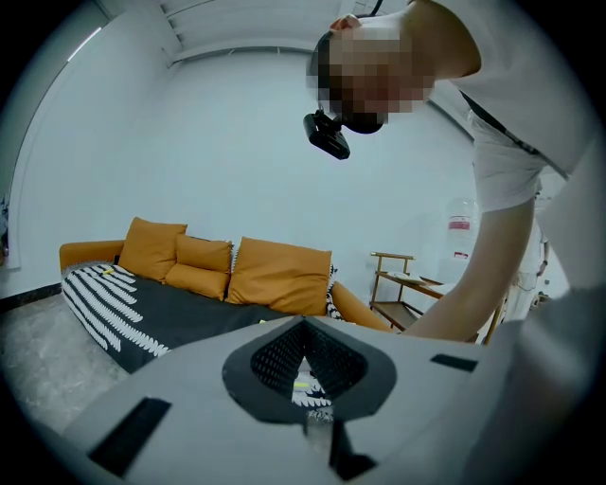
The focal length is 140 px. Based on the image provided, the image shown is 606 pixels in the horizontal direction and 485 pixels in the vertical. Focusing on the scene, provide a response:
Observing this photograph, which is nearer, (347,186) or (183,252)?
(183,252)

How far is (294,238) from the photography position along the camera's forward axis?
41.44 inches

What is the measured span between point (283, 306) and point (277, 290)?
0.09 meters

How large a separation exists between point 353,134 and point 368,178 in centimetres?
42.8

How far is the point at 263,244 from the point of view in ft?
2.62

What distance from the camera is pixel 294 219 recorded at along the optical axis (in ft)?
3.41

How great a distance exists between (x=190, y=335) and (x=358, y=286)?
3.855 feet

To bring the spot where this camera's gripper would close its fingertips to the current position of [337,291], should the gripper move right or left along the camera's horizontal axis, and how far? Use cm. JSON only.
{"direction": "right", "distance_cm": 20.3}

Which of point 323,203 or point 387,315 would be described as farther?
point 323,203

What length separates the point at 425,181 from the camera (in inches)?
45.43

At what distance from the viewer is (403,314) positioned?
0.85 metres

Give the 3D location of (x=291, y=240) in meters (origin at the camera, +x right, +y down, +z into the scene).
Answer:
(-0.089, -0.026, 1.049)

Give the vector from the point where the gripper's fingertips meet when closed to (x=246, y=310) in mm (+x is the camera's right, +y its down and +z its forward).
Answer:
(-276, 262, 505)

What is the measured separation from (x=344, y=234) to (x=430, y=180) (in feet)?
3.96

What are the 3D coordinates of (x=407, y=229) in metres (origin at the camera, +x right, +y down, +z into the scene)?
(0.985, -0.132, 1.173)

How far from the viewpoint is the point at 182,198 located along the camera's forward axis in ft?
2.98

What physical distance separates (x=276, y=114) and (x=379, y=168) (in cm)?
100.2

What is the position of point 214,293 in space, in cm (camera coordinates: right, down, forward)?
(-47.9, 26.8, 67.8)

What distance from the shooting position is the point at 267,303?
0.68 m

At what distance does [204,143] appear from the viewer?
90.1 cm

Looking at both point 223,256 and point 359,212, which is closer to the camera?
point 223,256

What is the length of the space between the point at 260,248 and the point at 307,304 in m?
0.40

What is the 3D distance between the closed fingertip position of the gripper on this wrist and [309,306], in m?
0.64

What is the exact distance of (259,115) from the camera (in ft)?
3.06

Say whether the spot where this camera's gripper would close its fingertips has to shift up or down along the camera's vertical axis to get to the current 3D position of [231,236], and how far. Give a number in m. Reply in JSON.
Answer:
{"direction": "up", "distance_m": 0.107}
